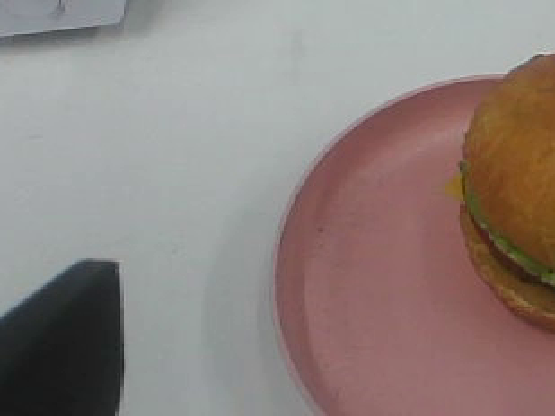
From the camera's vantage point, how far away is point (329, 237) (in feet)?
1.36

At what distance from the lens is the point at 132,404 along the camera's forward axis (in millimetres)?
397

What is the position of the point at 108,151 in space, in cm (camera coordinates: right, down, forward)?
(-8.8, -3.1, 48.9)

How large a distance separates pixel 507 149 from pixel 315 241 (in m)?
0.12

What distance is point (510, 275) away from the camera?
36.1 cm

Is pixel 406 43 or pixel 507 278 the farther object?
pixel 406 43

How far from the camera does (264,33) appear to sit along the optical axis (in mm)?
525

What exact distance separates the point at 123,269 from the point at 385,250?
0.408 feet

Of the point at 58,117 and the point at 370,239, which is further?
the point at 58,117

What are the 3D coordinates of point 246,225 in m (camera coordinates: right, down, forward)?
(-0.014, 0.008, 0.441)

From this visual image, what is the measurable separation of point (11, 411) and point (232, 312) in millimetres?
328

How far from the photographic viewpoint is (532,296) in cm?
35.7

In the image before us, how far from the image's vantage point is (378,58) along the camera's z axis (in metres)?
0.50

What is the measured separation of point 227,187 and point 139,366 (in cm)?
9.8

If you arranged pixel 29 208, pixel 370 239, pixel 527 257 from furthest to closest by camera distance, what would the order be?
1. pixel 29 208
2. pixel 370 239
3. pixel 527 257

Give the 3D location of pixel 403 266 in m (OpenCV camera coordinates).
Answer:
(0.056, 0.026, 0.400)

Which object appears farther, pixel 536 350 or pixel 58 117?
pixel 58 117

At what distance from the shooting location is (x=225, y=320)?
0.41 metres

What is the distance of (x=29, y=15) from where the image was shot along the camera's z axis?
52.8 centimetres

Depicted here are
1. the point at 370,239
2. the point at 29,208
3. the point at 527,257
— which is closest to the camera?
the point at 527,257

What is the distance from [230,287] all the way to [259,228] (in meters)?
0.03

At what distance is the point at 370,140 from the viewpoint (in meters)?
0.43

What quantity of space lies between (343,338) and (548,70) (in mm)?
140
